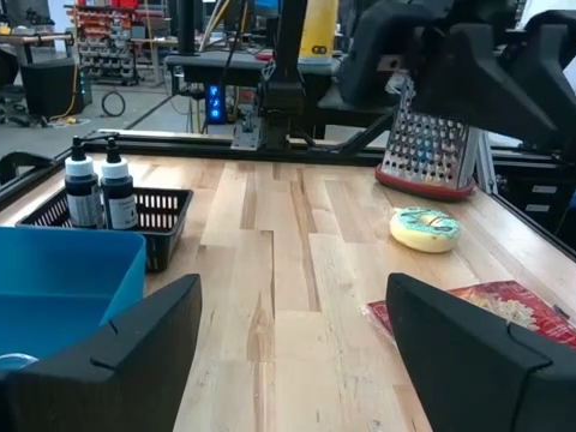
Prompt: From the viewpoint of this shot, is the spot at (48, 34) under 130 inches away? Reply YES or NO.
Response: NO

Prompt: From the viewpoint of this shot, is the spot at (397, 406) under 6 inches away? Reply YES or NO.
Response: NO

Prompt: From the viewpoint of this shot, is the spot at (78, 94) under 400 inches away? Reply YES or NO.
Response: YES

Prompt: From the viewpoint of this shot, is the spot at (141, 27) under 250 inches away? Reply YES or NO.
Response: YES

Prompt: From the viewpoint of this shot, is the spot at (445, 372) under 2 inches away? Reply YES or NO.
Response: NO

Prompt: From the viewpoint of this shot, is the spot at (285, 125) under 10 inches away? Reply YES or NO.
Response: NO

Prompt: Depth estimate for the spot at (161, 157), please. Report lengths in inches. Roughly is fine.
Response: About 28 inches.

